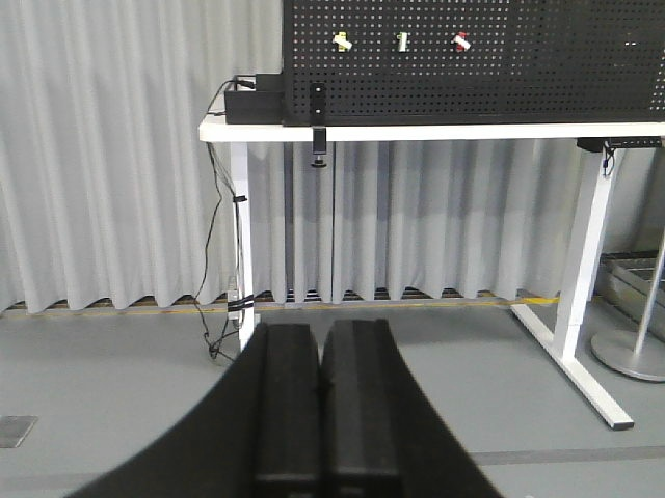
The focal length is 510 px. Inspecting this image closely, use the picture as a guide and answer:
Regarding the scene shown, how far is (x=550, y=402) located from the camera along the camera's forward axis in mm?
1552

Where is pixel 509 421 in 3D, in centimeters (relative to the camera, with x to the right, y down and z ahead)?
(53.8, 55.7, 146.9)

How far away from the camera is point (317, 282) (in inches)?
80.81

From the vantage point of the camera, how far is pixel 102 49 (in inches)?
67.37

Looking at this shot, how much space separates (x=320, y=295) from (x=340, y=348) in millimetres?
1955

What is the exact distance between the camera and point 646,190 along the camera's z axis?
2.196m

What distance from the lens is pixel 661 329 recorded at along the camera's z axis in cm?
183.8

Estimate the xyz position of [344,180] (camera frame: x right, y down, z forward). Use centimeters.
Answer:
(8.9, -17.2, 188.3)

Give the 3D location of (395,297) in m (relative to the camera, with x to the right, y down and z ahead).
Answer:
(0.303, 0.287, 2.072)

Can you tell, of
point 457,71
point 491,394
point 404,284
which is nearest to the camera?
point 457,71

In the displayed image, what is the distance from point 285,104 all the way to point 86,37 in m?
0.943

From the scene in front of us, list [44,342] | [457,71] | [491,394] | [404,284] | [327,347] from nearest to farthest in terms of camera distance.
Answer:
[327,347] → [457,71] → [491,394] → [44,342] → [404,284]

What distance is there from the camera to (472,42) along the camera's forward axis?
1.099 metres

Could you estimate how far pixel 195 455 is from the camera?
0.070 metres

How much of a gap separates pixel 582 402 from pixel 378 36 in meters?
1.237

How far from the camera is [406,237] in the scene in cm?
201.4

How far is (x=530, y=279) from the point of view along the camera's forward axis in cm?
215.4

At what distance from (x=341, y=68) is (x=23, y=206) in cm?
137.0

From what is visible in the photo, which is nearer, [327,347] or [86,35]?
[327,347]

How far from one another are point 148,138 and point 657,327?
193.0 cm

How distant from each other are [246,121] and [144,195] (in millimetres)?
861

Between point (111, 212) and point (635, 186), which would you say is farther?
point (635, 186)

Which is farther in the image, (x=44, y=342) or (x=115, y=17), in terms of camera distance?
(x=44, y=342)
